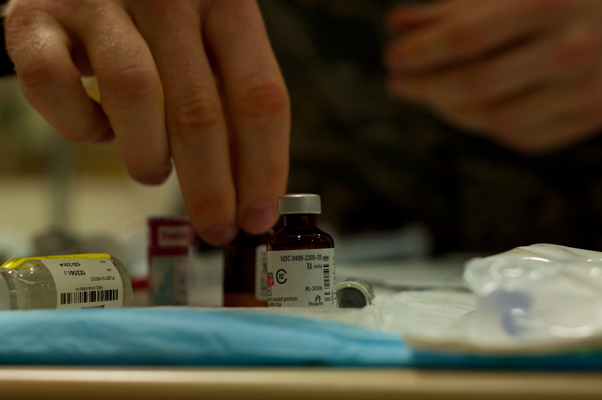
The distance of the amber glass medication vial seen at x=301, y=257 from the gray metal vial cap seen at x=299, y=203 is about 0.8 inches.
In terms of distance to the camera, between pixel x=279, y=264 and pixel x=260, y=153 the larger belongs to pixel x=260, y=153.
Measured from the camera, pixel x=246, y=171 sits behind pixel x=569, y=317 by 3.4 inches.
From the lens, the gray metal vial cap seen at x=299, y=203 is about 8.1 inches away.
